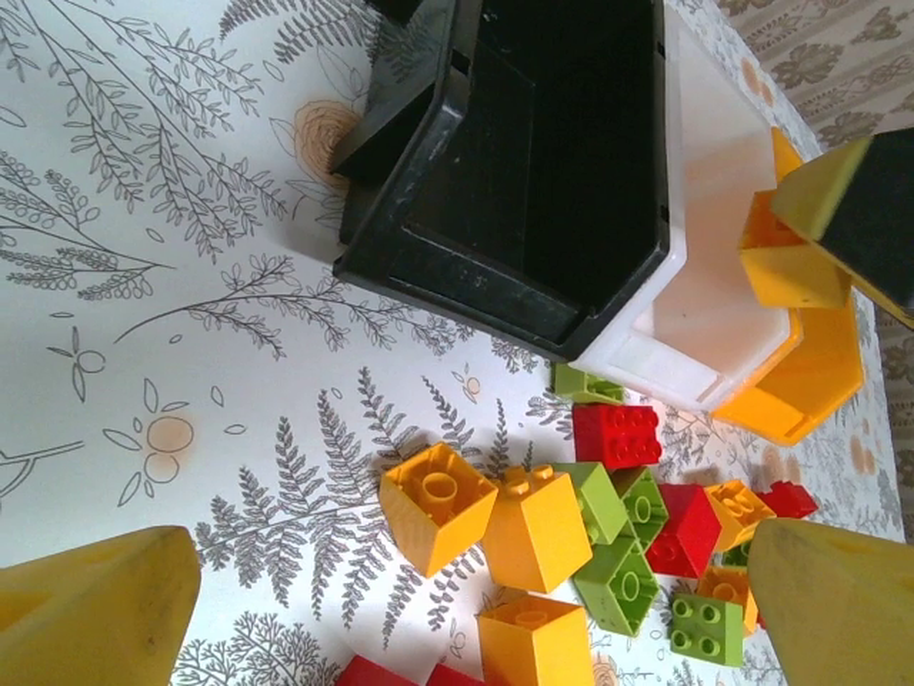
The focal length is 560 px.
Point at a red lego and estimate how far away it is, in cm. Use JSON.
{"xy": [680, 550], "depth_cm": 28.8}
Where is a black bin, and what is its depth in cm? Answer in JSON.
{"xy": [503, 160], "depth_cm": 28.9}
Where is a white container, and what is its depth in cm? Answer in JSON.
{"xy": [693, 335], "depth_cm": 33.4}
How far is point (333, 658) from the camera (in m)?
0.189
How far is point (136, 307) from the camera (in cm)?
16.9
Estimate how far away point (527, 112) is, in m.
0.310
